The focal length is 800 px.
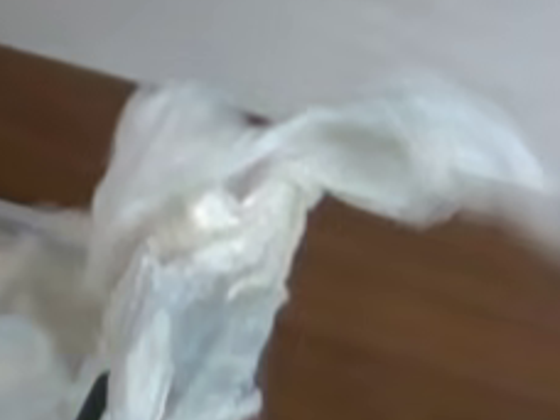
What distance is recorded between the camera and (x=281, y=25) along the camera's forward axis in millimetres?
487

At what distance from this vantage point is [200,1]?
48.1 centimetres

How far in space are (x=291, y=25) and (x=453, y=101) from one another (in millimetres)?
110

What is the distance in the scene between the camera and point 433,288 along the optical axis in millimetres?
478

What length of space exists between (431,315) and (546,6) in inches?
7.08

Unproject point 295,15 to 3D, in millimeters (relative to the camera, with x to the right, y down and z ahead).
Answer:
(9, -117, 479)

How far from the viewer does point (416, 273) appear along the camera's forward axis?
0.481 m

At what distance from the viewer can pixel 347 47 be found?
49.1cm

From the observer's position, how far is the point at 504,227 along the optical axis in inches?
20.51

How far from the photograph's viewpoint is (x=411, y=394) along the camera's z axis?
432 millimetres

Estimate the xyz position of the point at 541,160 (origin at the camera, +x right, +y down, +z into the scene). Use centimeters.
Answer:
(16.2, -3.3, 53.4)

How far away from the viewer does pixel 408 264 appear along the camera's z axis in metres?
0.485

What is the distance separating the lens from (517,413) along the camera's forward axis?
1.438 feet

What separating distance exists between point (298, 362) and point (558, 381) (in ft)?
0.458

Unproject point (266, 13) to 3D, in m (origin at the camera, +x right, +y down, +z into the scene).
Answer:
(-0.009, -0.119, 0.480)
